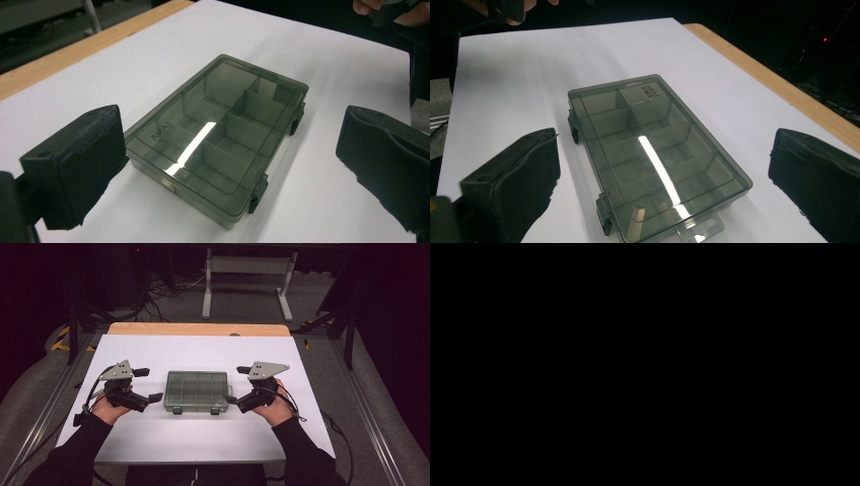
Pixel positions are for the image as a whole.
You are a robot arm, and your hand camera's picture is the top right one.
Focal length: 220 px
Input: Depth reading at the spot at (675,193)? [inches] Use a full sentence.
Output: The distance between the lens and the spot at (675,193) is 8.6 inches.
Input: what is distance of the box near (653,152) to the camera
[inches] Use a full sentence.
Output: Along the camera's viewing axis, the box near (653,152) is 10.3 inches out.
Input: Is the spot at (474,92) nearer the camera than the spot at (756,225), or is it the reverse? Use a full sentence.
Output: Of the spot at (474,92) and the spot at (756,225), the one in front from the camera's view is the spot at (756,225).
Input: Give me the depth of the spot at (849,127). [inches] Use a full sentence.
Output: The distance between the lens and the spot at (849,127) is 15.3 inches.
Input: Estimate the real-world distance between the box near (653,152) and the spot at (849,127). [inches] Use a full sentence.
Output: The box near (653,152) and the spot at (849,127) sit about 14.8 inches from each other.
Input: distance from camera to the spot at (812,142)? [inches] Use a full sentence.
Output: The depth of the spot at (812,142) is 2.9 inches.
Input: How far does the camera sit from the spot at (768,107)? [inches] Use a full sentence.
Output: Looking through the camera, the spot at (768,107) is about 14.7 inches away.
